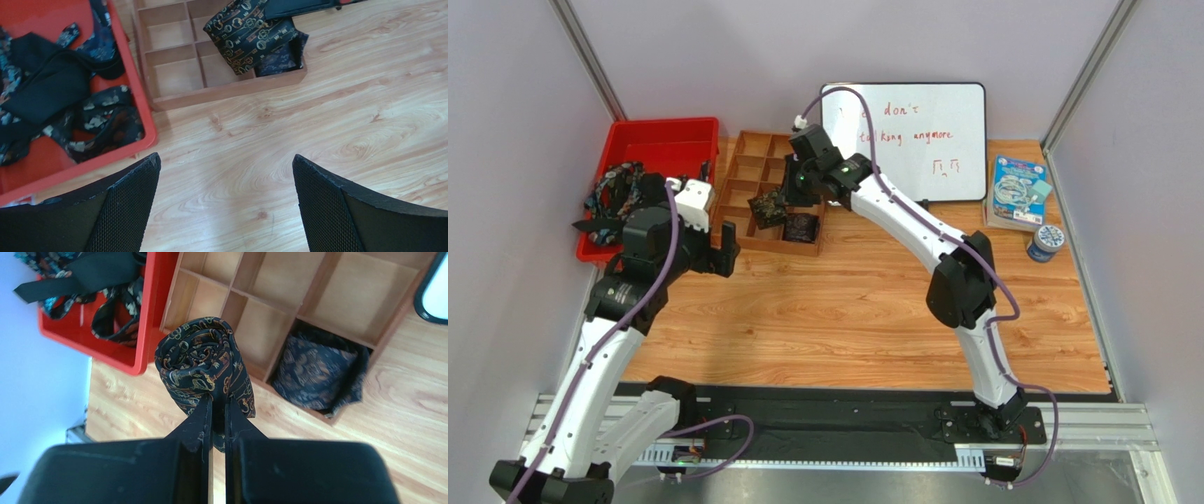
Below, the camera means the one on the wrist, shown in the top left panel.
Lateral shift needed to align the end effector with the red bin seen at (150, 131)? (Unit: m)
About 0.108 metres left, I think.
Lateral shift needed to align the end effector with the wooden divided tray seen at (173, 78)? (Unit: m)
About 0.099 metres left, I think.
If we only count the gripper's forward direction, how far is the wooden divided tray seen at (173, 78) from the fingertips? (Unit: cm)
25.5 centimetres along the approach axis.
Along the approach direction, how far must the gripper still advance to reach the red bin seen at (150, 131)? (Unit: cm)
11.8 centimetres from the fingertips.
